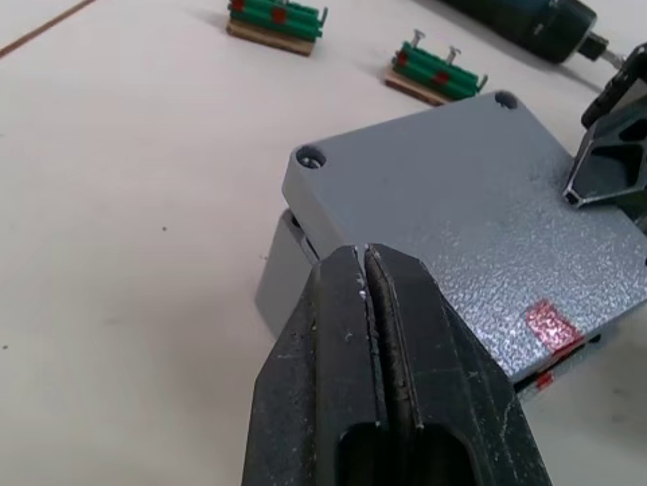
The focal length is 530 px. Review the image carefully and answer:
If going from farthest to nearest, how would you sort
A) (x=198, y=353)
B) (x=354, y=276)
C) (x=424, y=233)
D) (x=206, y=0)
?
(x=206, y=0) → (x=198, y=353) → (x=424, y=233) → (x=354, y=276)

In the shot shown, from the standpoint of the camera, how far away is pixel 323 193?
0.124 meters

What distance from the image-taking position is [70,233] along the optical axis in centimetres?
15.7

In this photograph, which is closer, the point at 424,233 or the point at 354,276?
the point at 354,276

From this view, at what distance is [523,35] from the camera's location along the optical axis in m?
0.332

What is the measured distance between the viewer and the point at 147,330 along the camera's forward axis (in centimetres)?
14.7

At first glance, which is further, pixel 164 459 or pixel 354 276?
pixel 164 459

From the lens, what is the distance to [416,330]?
0.069 meters

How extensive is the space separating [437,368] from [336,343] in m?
0.013

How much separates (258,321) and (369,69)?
16.2cm

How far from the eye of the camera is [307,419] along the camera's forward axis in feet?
0.197

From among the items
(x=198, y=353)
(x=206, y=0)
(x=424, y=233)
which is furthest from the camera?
(x=206, y=0)

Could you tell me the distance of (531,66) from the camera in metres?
0.334

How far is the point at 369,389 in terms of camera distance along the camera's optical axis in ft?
0.202

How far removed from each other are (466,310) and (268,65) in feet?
0.562

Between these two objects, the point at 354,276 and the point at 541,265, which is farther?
the point at 541,265

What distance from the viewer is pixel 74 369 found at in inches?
5.26

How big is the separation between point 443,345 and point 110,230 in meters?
0.126

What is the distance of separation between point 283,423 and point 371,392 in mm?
11

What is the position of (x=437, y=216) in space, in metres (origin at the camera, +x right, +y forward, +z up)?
(0.027, 0.126, 0.006)

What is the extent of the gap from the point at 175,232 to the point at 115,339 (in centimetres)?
4.2

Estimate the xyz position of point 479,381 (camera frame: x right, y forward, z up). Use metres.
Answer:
(0.019, 0.064, -0.016)

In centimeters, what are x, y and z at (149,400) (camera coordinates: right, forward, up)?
(-4.4, 13.5, -4.0)
